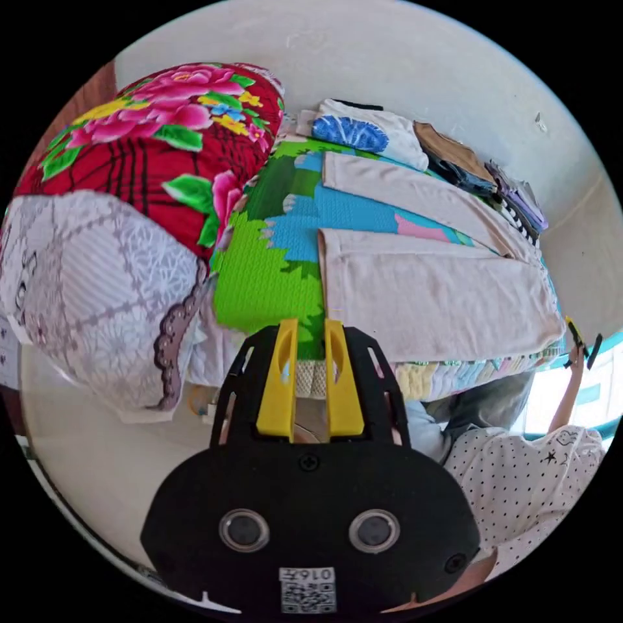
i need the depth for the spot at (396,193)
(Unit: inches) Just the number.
12.9

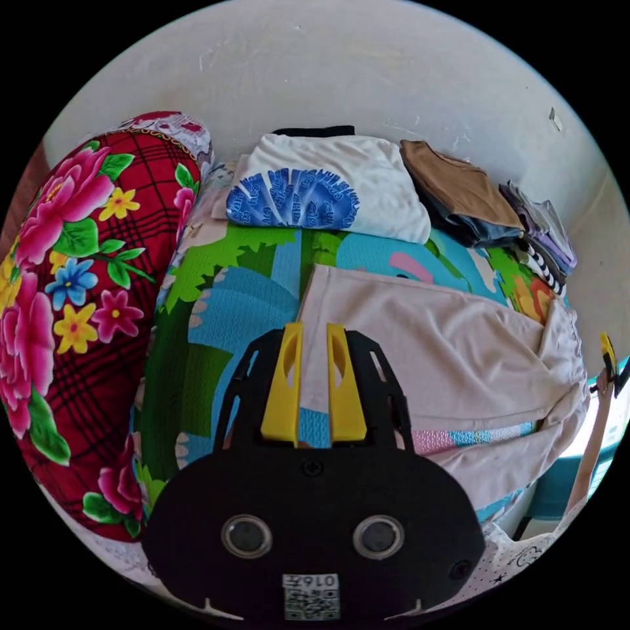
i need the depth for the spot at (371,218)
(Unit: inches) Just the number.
10.6

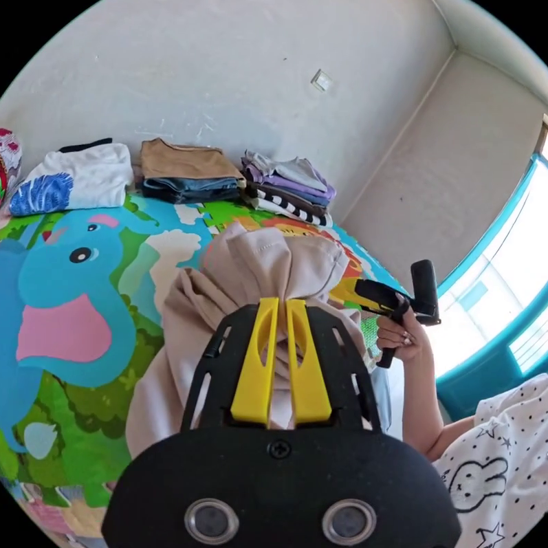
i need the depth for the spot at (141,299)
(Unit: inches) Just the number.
10.0

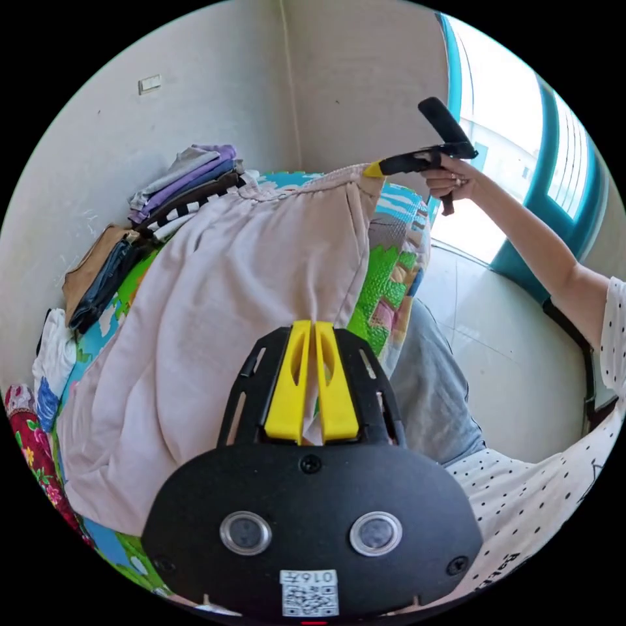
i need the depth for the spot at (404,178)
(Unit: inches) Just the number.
35.6

